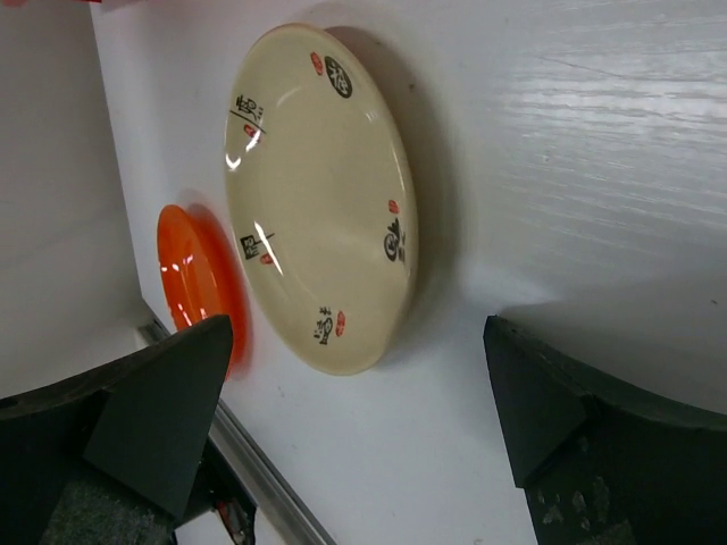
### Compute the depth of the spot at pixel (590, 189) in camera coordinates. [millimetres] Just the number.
115

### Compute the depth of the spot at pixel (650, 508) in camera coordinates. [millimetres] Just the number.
63

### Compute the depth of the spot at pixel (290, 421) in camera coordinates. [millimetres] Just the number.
303

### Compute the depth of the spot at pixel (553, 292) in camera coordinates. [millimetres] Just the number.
130

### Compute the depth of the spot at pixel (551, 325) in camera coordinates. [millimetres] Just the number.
133

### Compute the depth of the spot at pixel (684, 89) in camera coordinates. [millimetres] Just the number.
95

